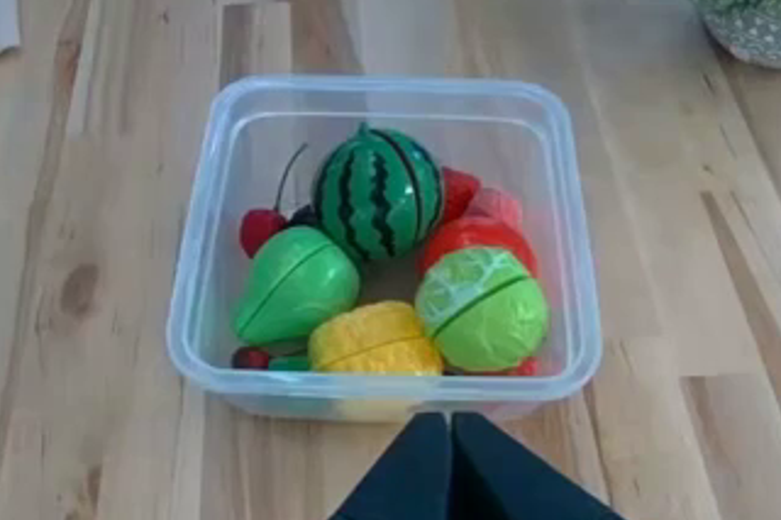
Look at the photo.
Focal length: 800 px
Operator: Planning a pinch grasp on the container near [494, 125]: how wide is it?
[a] 0.174 metres
[b] 0.057 metres
[c] 0.100 metres
[d] 0.303 metres
Robot: a
Operator: How far does the striped watermelon lie from the point of view of this shot?
[a] 0.370 metres
[b] 0.187 metres
Robot: a
Operator: Along the viewing direction, how far away is the container near [494, 125]?
[a] 0.391 metres
[b] 0.768 metres
Robot: a
